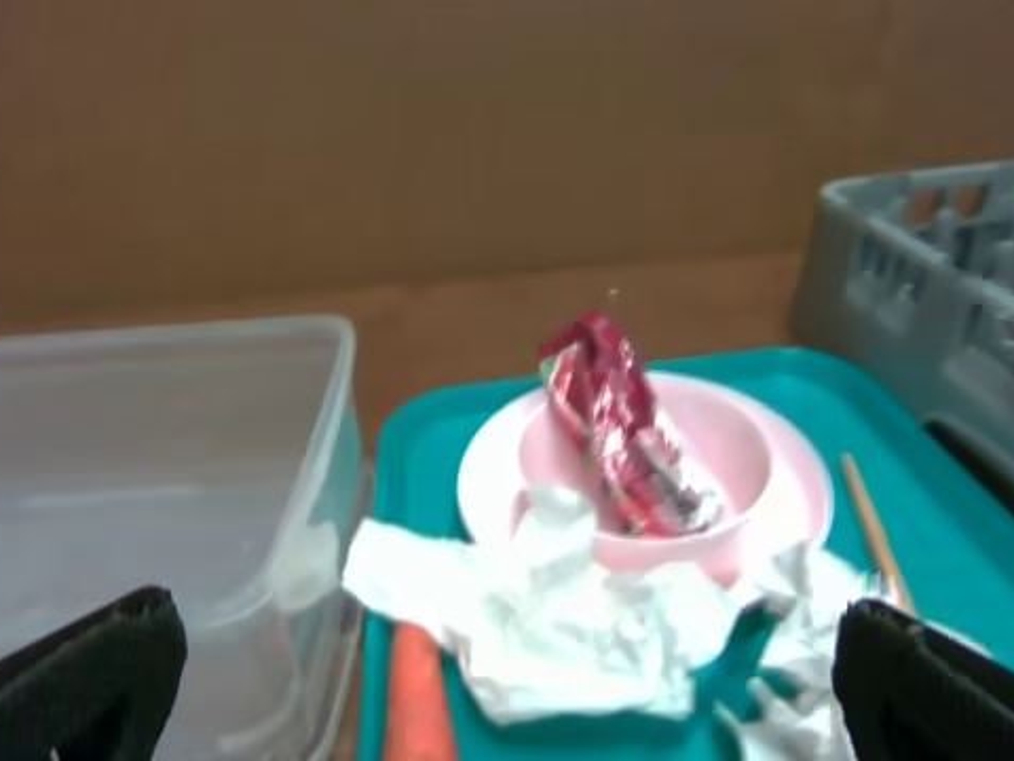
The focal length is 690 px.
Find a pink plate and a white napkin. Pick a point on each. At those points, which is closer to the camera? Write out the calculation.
Pink plate: at (750, 447), depth ~ 32.9 cm
White napkin: at (573, 637), depth ~ 25.7 cm
Depths: 25.7 < 32.9
Answer: white napkin
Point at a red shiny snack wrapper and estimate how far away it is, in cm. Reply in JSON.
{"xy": [601, 394], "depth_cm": 34.8}
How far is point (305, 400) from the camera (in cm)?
37.0
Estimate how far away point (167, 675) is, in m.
0.092
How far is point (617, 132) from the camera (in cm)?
56.0
